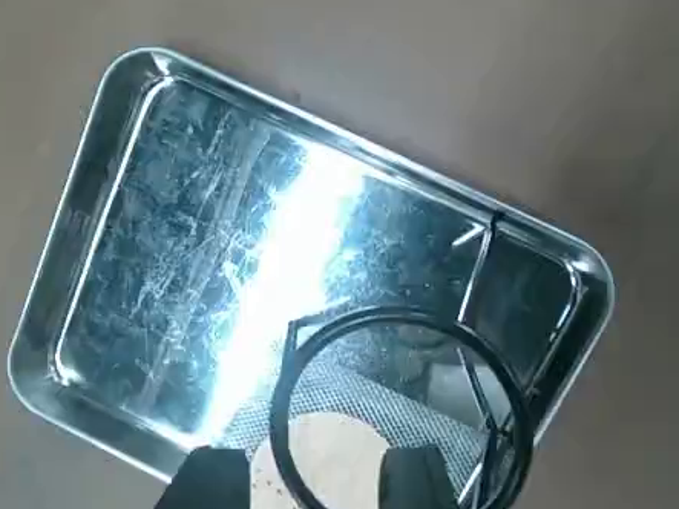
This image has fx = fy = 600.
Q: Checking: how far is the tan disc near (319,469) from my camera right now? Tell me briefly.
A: The range from the camera to the tan disc near (319,469) is 11.8in.
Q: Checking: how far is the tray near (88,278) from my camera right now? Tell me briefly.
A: The range from the camera to the tray near (88,278) is 12.8in.
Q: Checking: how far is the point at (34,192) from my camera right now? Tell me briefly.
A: The range from the camera to the point at (34,192) is 12.8in.
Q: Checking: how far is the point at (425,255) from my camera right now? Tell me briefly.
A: The range from the camera to the point at (425,255) is 11.5in.
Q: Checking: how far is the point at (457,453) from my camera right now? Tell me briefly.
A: The range from the camera to the point at (457,453) is 11.8in.
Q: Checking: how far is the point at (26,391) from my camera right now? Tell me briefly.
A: The range from the camera to the point at (26,391) is 12.5in.
